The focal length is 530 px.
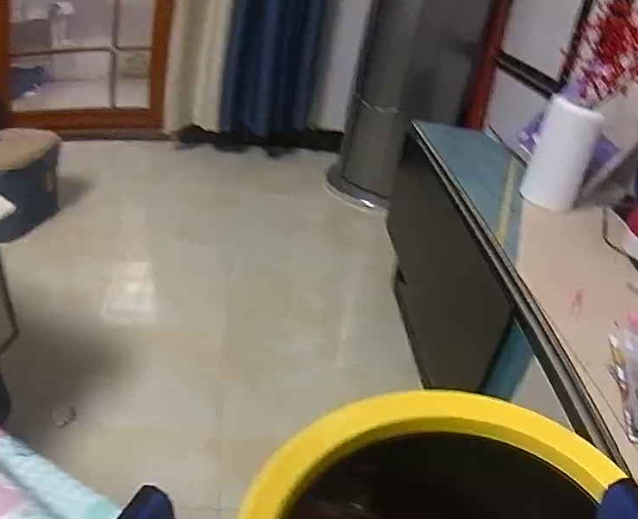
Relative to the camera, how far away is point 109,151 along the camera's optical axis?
1.924 metres

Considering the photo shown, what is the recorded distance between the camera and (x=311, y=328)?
1.190 meters

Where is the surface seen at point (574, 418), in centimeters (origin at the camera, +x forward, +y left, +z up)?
(49.9, -27.2, -16.4)

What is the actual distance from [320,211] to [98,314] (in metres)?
0.790

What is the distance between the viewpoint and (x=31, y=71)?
202.6 centimetres

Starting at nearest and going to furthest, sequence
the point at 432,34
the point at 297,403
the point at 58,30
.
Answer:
the point at 297,403 < the point at 432,34 < the point at 58,30

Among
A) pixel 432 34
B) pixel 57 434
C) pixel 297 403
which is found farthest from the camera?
pixel 432 34

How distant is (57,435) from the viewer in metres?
0.842

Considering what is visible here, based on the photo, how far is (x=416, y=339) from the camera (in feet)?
3.594

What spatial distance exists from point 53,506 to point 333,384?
2.879 ft

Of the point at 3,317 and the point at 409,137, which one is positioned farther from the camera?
the point at 409,137

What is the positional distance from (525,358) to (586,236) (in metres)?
0.307

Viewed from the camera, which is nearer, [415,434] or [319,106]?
[415,434]

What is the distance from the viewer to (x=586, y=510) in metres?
0.299

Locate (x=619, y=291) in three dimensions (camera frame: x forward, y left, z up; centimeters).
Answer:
(66.9, -42.5, -3.3)

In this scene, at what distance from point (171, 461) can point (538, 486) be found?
0.686 m

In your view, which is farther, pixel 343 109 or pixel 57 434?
pixel 343 109

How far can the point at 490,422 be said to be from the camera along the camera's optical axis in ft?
1.082

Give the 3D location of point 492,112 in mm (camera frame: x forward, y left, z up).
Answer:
(1664, -559, 507)

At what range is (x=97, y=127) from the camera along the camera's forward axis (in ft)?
6.724

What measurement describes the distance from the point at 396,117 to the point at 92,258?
0.984 metres

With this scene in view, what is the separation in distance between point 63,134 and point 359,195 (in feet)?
4.256

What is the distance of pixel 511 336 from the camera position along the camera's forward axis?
664mm
